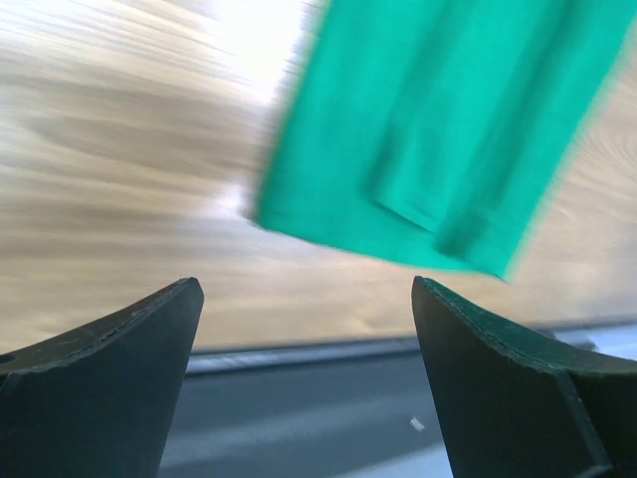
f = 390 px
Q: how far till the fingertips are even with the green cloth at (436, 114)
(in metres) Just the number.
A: 0.120
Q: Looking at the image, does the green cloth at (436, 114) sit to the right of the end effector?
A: yes
